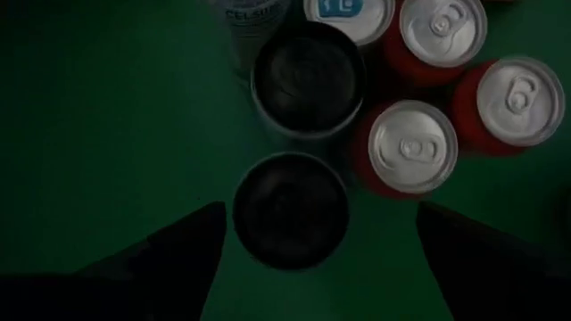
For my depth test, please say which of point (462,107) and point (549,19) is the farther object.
Point (549,19).
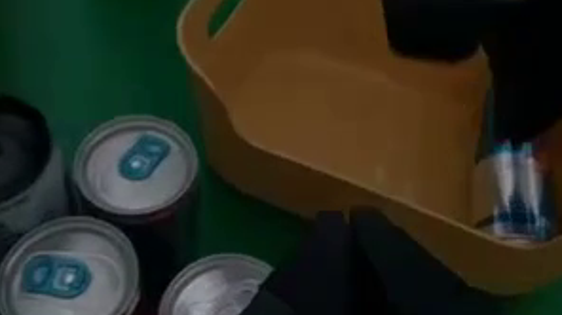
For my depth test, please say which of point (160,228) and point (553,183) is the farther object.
Point (553,183).
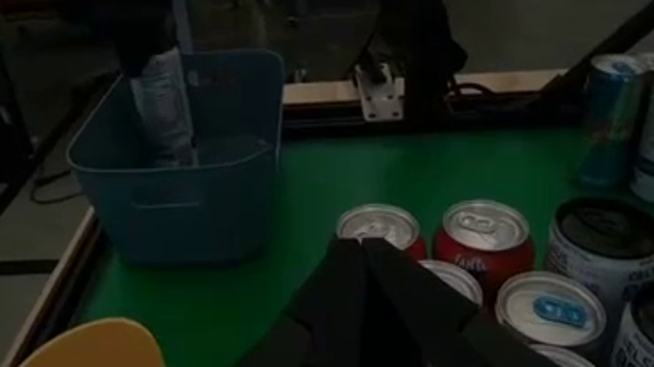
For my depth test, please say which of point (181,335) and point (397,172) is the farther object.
Point (397,172).
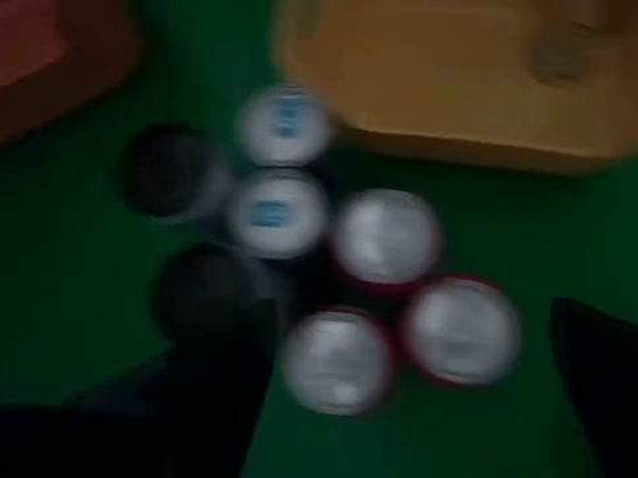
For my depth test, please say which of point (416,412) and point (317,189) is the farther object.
Point (416,412).
